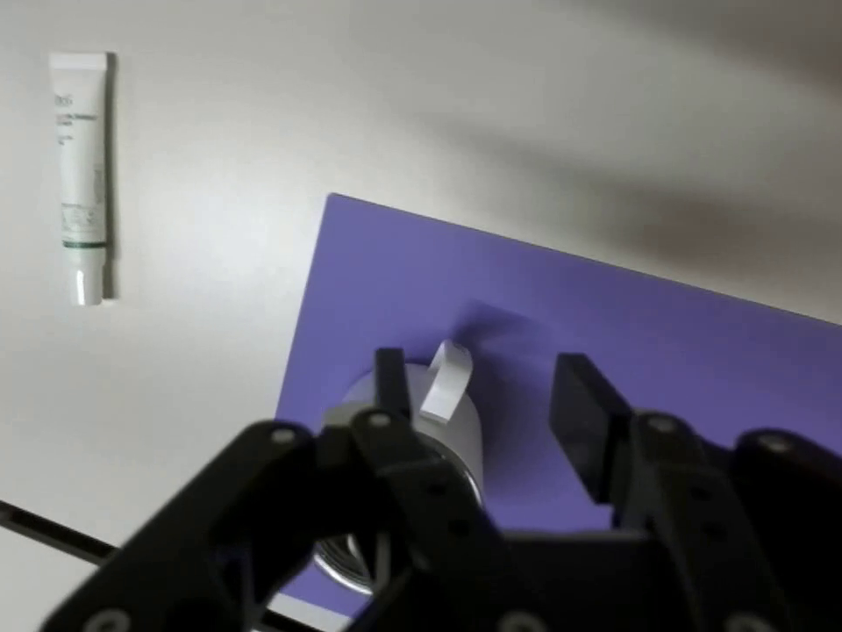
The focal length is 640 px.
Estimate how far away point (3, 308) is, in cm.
40.5
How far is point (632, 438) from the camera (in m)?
0.122
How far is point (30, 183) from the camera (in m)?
0.380
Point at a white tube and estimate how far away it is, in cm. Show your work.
Location: (76, 67)
Endpoints: (78, 53), (78, 305)
Size in pixels = 305 - 53 = 252 px
Physical size ~ 13.9 cm
Distance from the camera = focal length * physical size / size in pixels = 640 * 13.9 / 252 = 35.3 cm
